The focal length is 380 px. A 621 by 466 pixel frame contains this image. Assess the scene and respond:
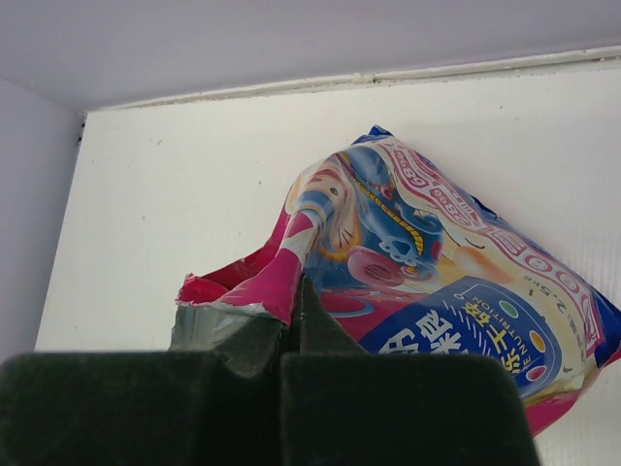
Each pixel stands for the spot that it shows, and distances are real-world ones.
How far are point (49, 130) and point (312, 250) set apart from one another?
2.704ft

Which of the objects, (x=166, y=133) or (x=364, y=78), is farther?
(x=166, y=133)

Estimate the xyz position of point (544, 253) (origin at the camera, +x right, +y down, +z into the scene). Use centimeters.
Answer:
(22.1, 1.8, 36.1)

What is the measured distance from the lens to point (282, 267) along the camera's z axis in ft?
0.45

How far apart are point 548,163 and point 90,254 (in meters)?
0.72

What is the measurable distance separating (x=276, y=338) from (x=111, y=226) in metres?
0.68

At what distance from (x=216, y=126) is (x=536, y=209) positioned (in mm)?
462

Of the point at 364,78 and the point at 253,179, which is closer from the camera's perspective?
the point at 364,78

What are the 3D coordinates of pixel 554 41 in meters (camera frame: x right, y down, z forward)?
(0.252, -0.202, 0.393)

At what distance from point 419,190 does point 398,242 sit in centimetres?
10.5

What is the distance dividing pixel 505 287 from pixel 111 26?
0.55 m

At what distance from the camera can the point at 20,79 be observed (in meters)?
0.69

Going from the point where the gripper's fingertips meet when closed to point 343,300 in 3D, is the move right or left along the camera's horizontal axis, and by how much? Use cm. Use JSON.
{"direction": "right", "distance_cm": 2.0}

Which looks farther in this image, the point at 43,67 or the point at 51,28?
the point at 43,67

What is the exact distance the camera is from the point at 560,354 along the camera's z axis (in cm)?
26.8

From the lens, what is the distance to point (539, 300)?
0.29 m

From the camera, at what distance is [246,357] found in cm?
7.5

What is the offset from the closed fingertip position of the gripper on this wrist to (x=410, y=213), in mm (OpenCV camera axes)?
(85, -37, 158)

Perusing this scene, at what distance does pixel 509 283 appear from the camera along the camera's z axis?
0.29 metres

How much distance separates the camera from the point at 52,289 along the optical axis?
715 mm

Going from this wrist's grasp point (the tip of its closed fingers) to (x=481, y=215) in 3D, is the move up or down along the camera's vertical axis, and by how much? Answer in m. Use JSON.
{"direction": "up", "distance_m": 0.040}

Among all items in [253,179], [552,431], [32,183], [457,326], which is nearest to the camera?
[457,326]

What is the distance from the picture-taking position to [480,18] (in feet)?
1.26

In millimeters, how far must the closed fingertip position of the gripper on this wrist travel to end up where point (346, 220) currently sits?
81

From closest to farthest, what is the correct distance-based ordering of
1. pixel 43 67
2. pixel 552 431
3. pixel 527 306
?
pixel 527 306 → pixel 552 431 → pixel 43 67

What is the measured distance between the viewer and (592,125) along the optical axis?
1.234 ft

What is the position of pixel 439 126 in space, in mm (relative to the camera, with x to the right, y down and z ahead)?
(148, -127, 446)
